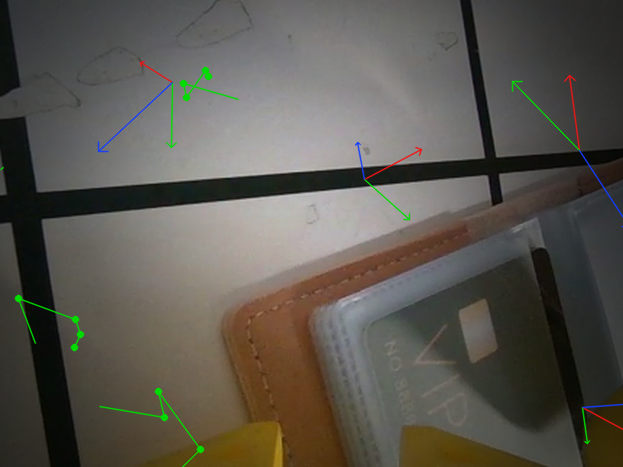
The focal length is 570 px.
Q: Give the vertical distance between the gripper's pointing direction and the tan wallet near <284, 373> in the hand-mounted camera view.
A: 0.9 cm up
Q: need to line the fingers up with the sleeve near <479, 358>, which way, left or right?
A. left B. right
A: B. right
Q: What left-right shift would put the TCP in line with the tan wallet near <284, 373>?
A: 1.0 cm left
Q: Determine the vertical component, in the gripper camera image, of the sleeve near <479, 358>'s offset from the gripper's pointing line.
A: 0.1 cm up
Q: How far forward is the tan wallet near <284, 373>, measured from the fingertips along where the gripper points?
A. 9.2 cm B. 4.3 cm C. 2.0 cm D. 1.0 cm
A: D. 1.0 cm
